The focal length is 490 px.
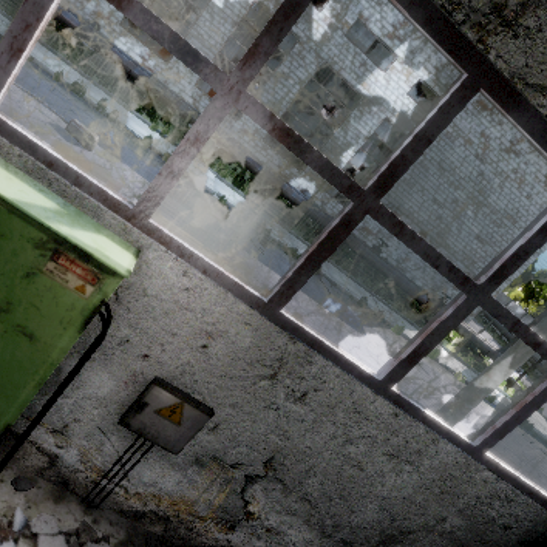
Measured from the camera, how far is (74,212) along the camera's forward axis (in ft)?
11.5

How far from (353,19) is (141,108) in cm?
1217

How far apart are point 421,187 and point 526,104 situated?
26.0 meters

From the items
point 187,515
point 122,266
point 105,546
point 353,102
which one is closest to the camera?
point 122,266

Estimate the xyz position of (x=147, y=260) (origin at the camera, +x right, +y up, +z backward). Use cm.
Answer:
(-99, 10, -380)

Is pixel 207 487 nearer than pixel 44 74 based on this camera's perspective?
Yes

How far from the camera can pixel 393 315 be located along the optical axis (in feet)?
75.8

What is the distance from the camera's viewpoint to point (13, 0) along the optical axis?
20.2 m

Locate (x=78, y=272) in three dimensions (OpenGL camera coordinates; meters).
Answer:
(-1.33, 0.01, -3.30)

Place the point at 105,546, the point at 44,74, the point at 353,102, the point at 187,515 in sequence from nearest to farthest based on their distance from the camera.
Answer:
the point at 105,546
the point at 187,515
the point at 44,74
the point at 353,102

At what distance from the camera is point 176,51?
3.26 metres

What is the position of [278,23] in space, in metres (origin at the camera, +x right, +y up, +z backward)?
(0.03, 1.65, -3.25)

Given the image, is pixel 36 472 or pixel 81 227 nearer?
pixel 81 227

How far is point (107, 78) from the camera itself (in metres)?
19.6

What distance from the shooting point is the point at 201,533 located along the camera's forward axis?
507cm

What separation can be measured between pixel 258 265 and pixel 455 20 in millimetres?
11900

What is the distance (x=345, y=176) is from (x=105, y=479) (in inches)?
140

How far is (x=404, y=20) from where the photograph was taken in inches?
978

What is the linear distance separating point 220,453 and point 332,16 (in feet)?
81.2

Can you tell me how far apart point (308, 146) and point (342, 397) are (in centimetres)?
227

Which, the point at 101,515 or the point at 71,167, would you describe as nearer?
the point at 71,167

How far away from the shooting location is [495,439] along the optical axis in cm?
492

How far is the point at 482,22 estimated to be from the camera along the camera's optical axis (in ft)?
10.9
